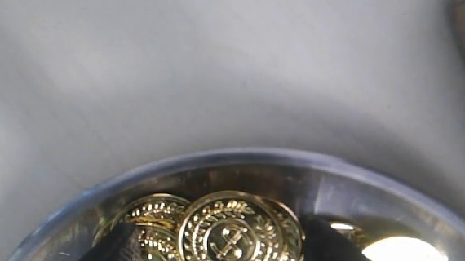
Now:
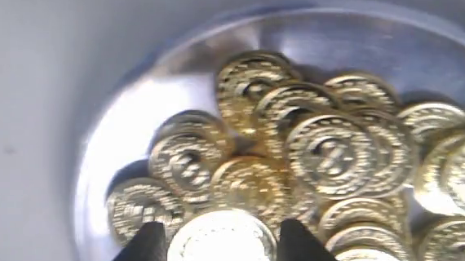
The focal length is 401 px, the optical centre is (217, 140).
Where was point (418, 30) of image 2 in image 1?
[277, 161]
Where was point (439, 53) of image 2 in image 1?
[304, 178]
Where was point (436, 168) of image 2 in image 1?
out of view
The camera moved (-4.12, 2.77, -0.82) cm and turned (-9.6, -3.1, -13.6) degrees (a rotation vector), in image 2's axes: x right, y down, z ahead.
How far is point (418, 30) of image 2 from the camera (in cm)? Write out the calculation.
Same point in image 1: (277, 161)
Lens distortion: small
Without the rotation = (277, 161) rotated by (9.6, 3.1, 13.6) degrees = (301, 110)
Disparity in x = 301 - 418 = -117 px
Pixels from centre = 301 - 217 = 84 px
Depth = (focal length * move right - pixels from centre * move ahead) / disparity = (401 * (-4.12) - 84 * (-0.82)) / (-117) = (-1652.12 - (-68.88)) / (-117) = -1583.24 / (-117) = 13.5 cm
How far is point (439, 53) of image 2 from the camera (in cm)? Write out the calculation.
Same point in image 1: (304, 178)
Lens distortion: small
Without the rotation = (304, 178) rotated by (9.6, 3.1, 13.6) degrees = (323, 133)
Disparity in x = 323 - 439 = -116 px
Pixels from centre = 323 - 217 = 106 px
Depth = (focal length * move right - pixels from centre * move ahead) / disparity = (401 * (-4.12) - 106 * (-0.82)) / (-116) = (-1652.12 - (-86.92)) / (-116) = -1565.2 / (-116) = 13.5 cm
